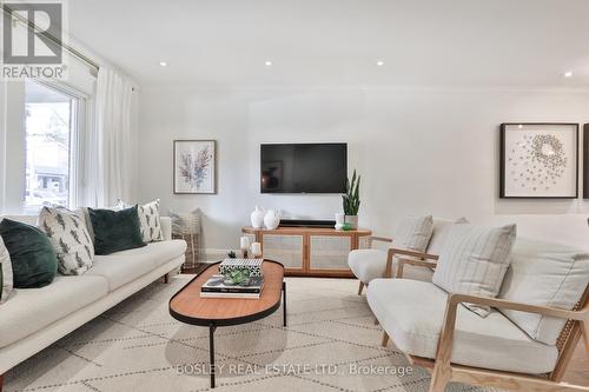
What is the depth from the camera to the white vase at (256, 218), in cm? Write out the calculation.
Edges: (257, 206), (255, 228)
Physical span across the view ≈ 28.5 cm
Span in pixels = √((257 - 255)² + (228 - 206)²) = 22 px
Focal length ≈ 290 px
Depth = focal length × physical span / span in pixels = 290 × 28.5 / 22 = 375.7 cm
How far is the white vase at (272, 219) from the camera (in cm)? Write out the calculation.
Edges: (271, 209), (271, 230)
Physical span across the view ≈ 26.1 cm
Span in pixels = 230 - 209 = 21 px
Depth = focal length × physical span / span in pixels = 290 × 26.1 / 21 = 360.4 cm
